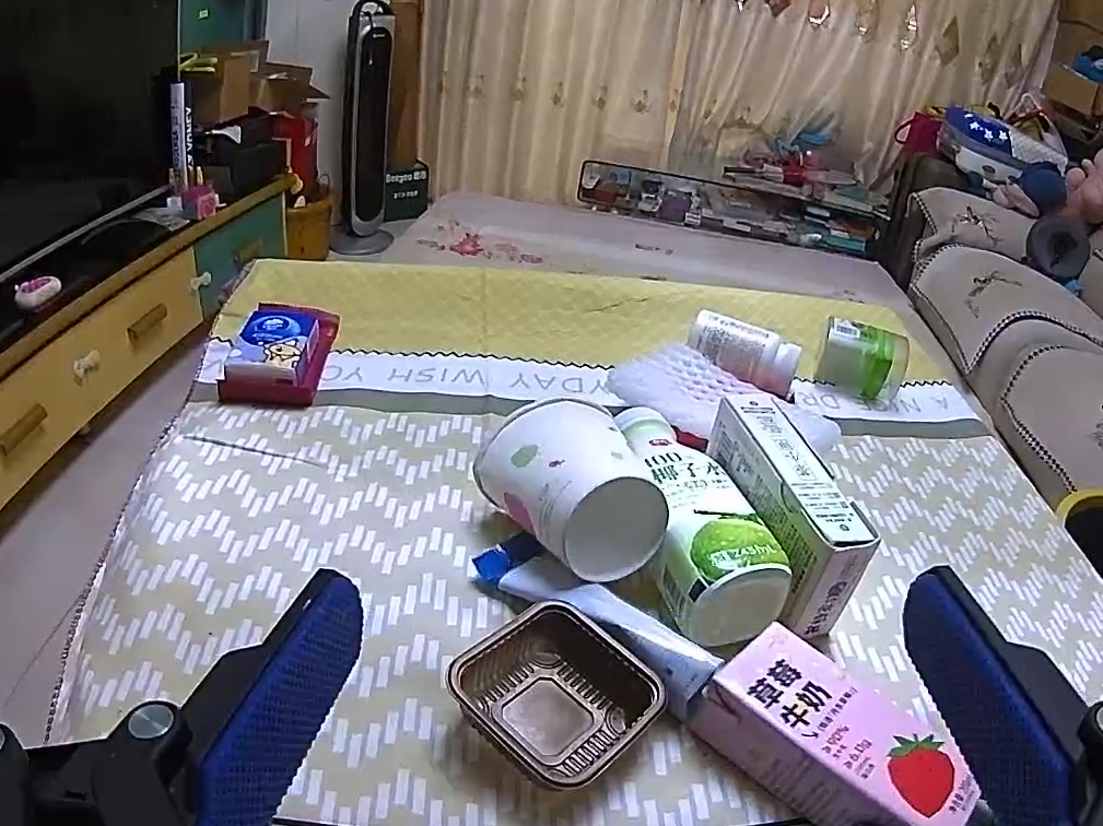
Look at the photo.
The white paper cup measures six centimetres across.
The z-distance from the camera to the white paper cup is thirty centimetres.
